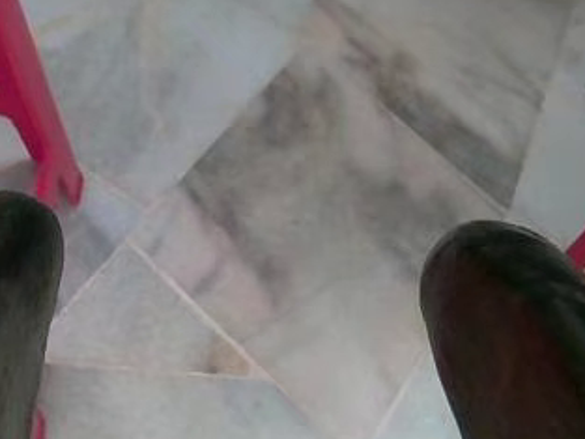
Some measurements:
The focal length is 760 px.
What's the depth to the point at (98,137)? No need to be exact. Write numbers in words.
Thirty-three inches.
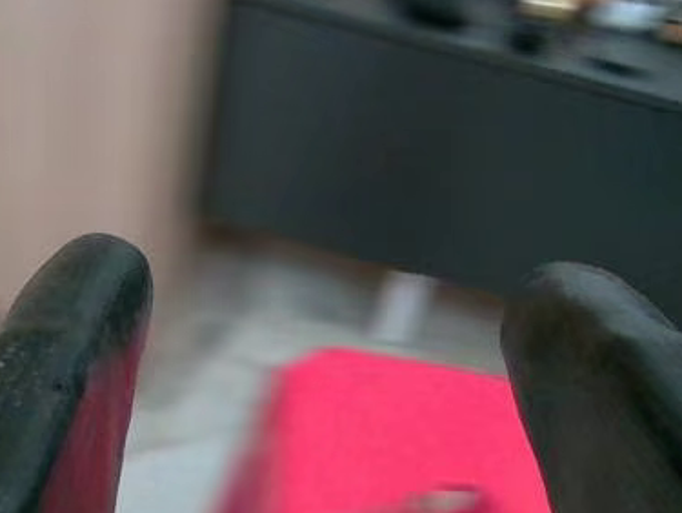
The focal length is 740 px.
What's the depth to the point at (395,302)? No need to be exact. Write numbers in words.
Forty-eight inches.
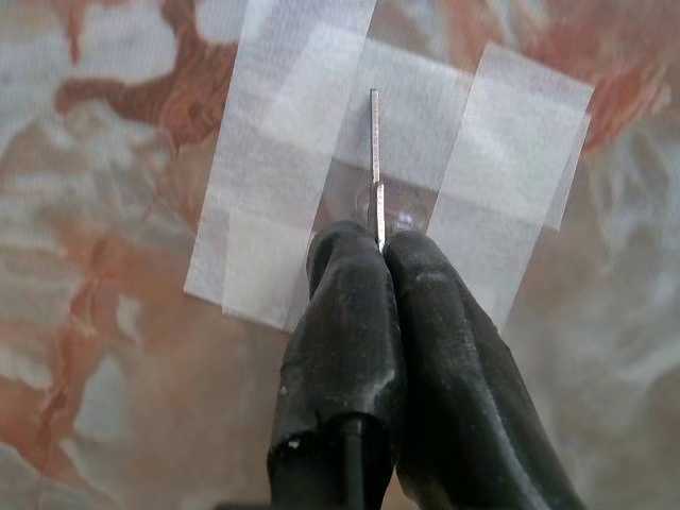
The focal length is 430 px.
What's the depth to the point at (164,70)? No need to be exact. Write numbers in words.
Five inches.
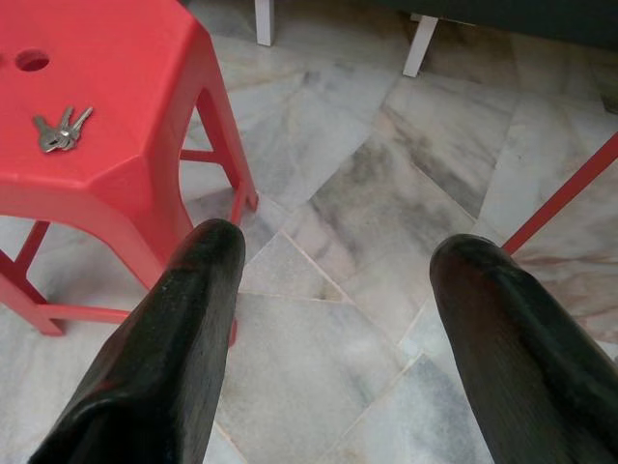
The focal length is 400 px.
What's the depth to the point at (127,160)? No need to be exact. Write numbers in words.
Twelve inches.
